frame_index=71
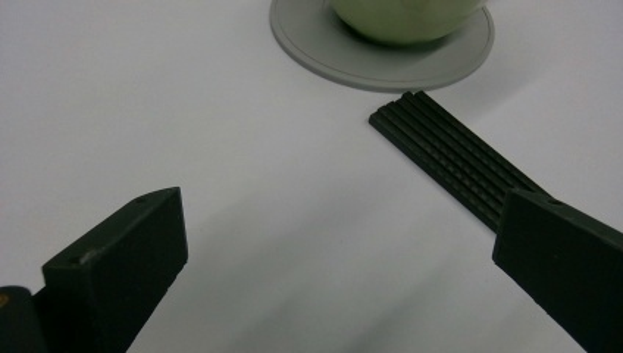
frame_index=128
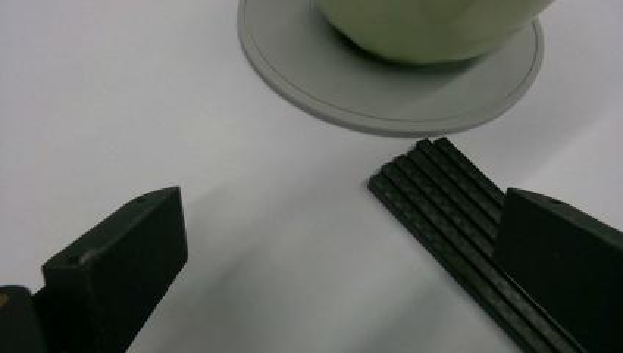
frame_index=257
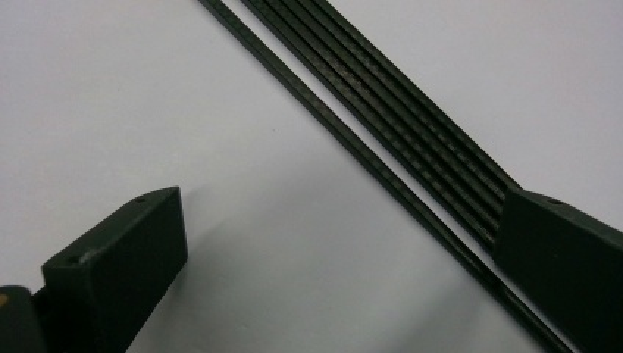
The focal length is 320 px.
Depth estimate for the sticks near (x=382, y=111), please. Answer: 12.3 cm.
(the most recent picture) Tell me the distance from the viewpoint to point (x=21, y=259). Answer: 9.7 cm.
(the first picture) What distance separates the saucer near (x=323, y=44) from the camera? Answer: 20.8 cm.
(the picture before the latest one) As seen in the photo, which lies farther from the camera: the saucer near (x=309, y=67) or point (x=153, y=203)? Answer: The saucer near (x=309, y=67).
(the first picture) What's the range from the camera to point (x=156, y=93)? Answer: 18.9 cm.
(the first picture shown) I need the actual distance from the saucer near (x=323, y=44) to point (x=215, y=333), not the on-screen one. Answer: 17.5 cm.
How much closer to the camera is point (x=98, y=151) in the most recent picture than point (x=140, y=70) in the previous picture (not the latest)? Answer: 4.0 cm.
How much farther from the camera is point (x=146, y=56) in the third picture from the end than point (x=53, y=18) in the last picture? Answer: 6.9 cm.
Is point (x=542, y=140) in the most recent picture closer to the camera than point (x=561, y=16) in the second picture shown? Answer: Yes.
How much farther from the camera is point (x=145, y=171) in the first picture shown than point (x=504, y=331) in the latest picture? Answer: 6.4 cm.
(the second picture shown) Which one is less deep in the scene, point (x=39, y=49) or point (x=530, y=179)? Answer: Point (x=530, y=179).
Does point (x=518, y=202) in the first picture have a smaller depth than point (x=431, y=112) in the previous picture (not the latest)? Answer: Yes.
